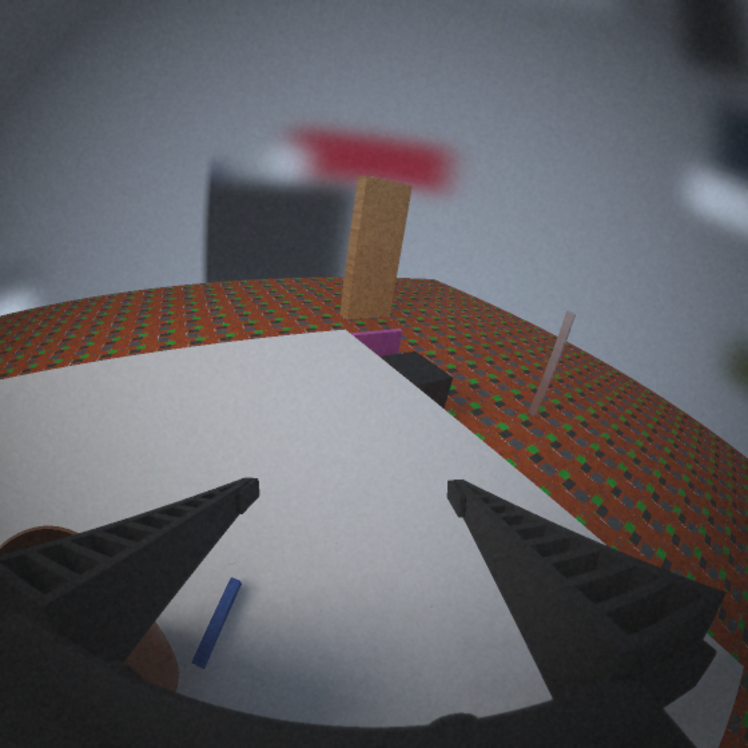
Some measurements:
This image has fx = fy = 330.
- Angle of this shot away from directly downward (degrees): 62
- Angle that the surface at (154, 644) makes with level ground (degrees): 87
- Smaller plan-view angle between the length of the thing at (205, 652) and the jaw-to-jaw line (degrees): 82
